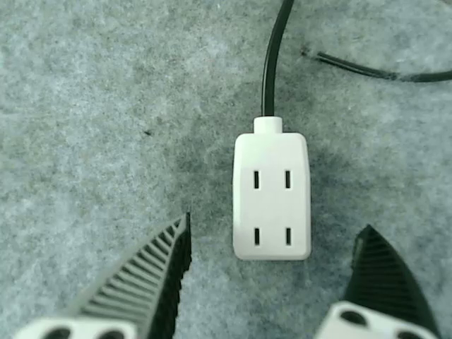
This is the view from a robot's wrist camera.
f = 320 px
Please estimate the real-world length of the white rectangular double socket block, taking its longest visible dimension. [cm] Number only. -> 5.2
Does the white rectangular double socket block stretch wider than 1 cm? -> yes
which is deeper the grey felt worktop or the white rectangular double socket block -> grey felt worktop
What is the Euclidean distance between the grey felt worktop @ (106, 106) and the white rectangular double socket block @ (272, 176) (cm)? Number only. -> 8.3
